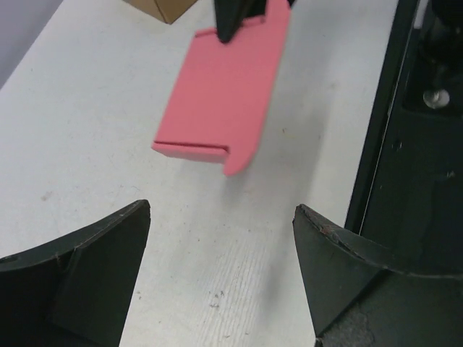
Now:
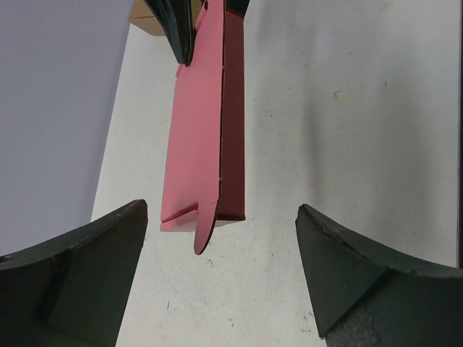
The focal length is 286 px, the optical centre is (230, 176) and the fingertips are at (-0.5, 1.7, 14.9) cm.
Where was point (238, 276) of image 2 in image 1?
[158, 254]
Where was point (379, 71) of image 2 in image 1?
[318, 127]
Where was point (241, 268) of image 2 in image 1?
[164, 247]
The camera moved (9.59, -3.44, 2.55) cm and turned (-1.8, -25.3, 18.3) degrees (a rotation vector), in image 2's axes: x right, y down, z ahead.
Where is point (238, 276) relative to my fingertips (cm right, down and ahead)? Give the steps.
Match in image 1: (158, 254)
Lens distortion: small
Without the rotation = (158, 254) rotated by (1.8, 25.3, -18.3) degrees = (311, 243)
Shift in x = 311 - 238 = 73 px
Pixels from centre = 311 - 230 = 81 px
Depth = (focal length * move right - pixels from centre * move ahead) / shift = (286 * 9.59 - 81 * 2.55) / 73 = (2742.74 - 206.55) / 73 = 2536.19 / 73 = 34.7 cm
Right of the camera = (x - centre x) * depth / focal length = (238 - 230) * 34.7 / 286 = 1.0 cm
Down from the camera = (y - centre y) * depth / focal length = (276 - 176) * 34.7 / 286 = 12.1 cm
Offset = (right, down, depth) - fingertips = (1.0, 12.1, 34.7) - (-0.5, 1.7, 14.9) = (1.5, 10.4, 19.8) cm
If I closed now, would that point be between the fingertips? no
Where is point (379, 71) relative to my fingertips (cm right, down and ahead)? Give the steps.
Match in image 1: (318, 127)
Lens distortion: small
Without the rotation = (318, 127) rotated by (1.8, 25.3, -18.3) degrees = (459, 47)
Shift in x = 459 - 379 = 80 px
Pixels from centre = 459 - 230 = 229 px
Depth = (focal length * move right - pixels from centre * move ahead) / shift = (286 * 9.59 - 229 * 2.55) / 80 = (2742.74 - 583.95) / 80 = 2158.79 / 80 = 27.0 cm
Right of the camera: about 14.3 cm
Down from the camera: about -10.0 cm
Offset = (right, down, depth) - fingertips = (14.3, -10.0, 27.0) - (-0.5, 1.7, 14.9) = (14.8, -11.7, 12.1) cm
If I closed now, would that point be between the fingertips? no
